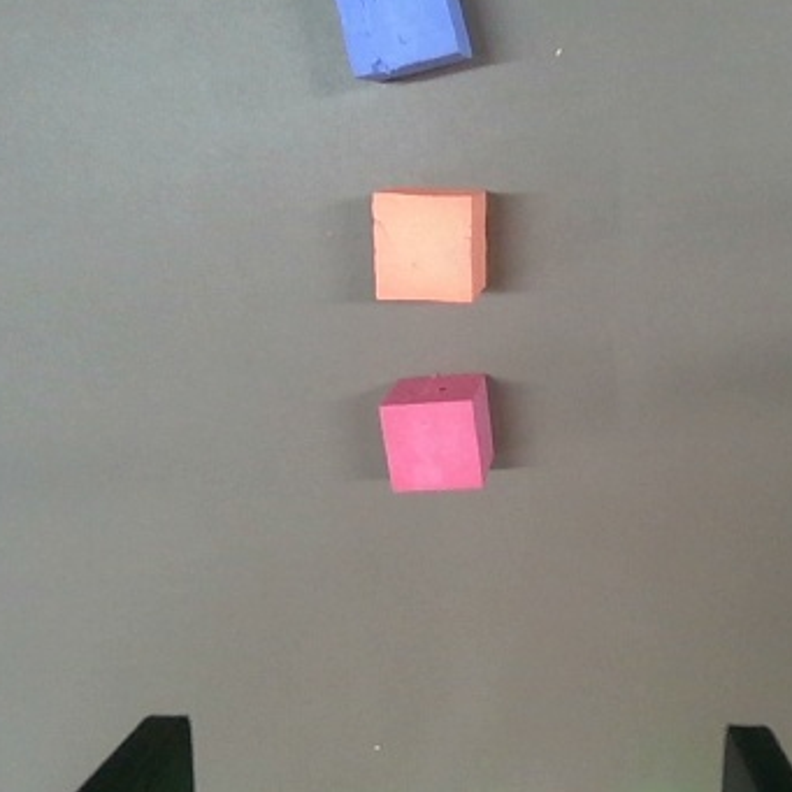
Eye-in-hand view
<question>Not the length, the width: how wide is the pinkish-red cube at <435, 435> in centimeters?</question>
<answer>My estimate is 6.9 cm.</answer>
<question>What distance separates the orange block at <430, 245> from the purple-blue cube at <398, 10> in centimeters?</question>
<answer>approx 12.7 cm</answer>
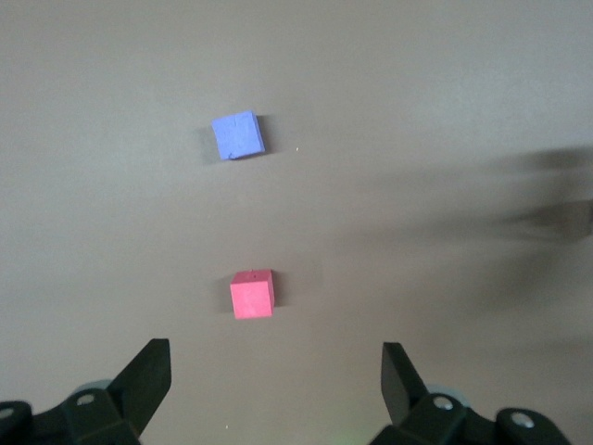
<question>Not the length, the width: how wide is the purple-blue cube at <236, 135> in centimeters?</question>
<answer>My estimate is 6.6 cm.</answer>
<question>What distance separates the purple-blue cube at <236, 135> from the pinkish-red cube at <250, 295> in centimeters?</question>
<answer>approx 24.5 cm</answer>
